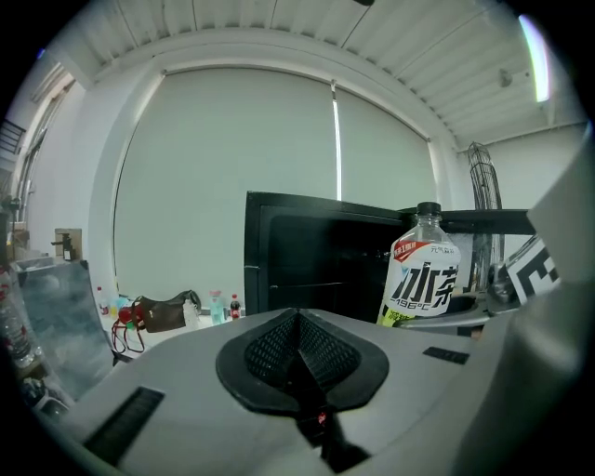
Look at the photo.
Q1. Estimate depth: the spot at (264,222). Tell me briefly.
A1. 197 millimeters, roughly.

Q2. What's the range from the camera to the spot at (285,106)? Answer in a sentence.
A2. That's 905 millimeters.

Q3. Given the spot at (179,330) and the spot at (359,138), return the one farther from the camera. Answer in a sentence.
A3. The spot at (359,138) is the farther one.

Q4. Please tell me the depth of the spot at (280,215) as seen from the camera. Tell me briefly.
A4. Around 203 millimeters.

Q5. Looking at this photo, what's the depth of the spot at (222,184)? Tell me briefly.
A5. About 818 millimeters.

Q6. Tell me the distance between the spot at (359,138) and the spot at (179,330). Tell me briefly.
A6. Best guess: 2056 millimeters.

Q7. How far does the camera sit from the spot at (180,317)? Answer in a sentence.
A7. It's 668 millimeters away.

